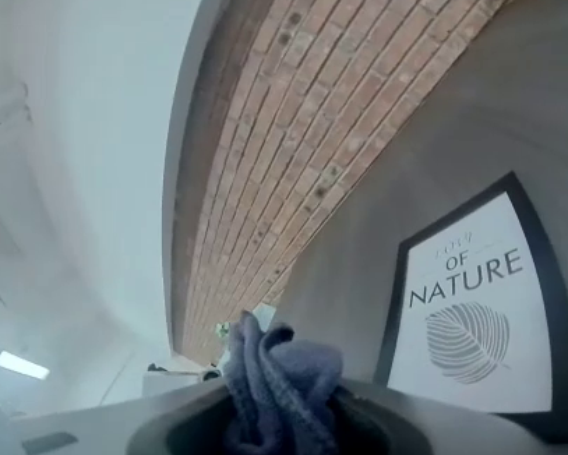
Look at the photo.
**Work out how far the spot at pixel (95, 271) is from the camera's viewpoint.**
About 182.9 cm from the camera.

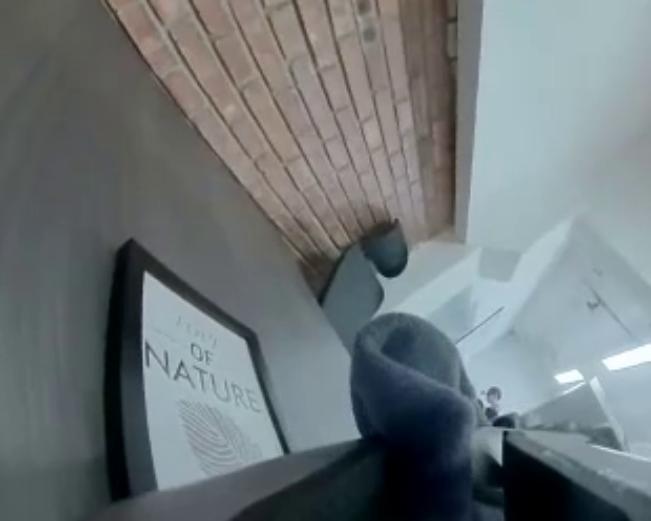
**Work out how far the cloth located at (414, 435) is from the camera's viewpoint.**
About 7.6 cm from the camera.

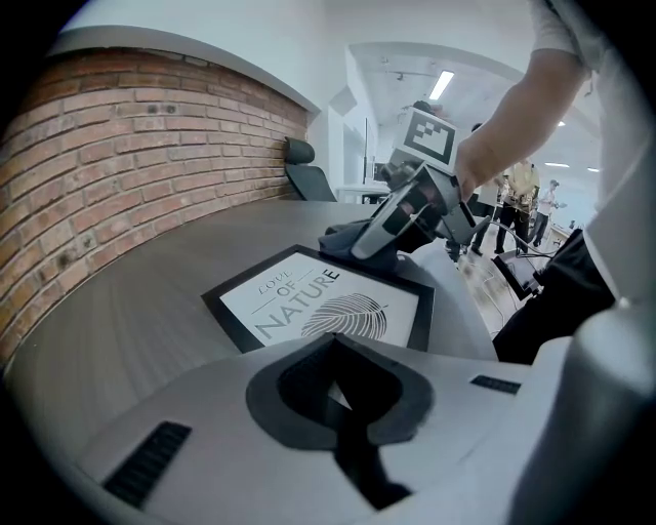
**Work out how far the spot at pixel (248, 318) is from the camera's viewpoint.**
About 12.5 cm from the camera.

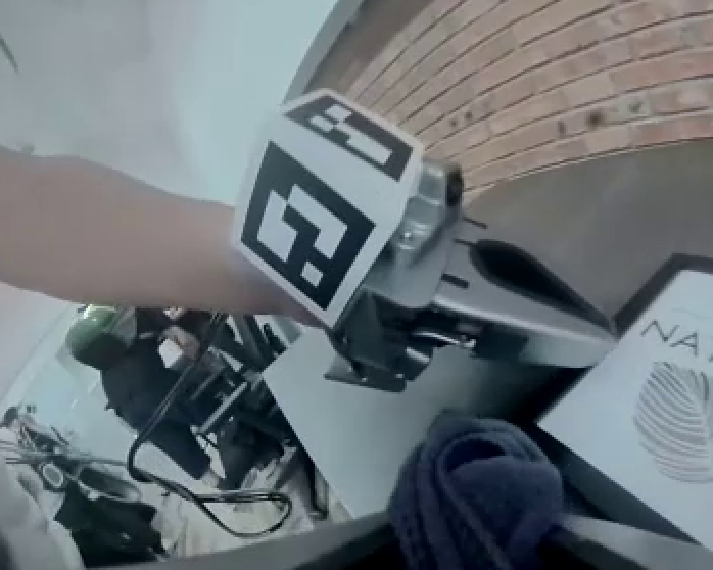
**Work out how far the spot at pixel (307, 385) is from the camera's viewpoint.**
About 41.4 cm from the camera.

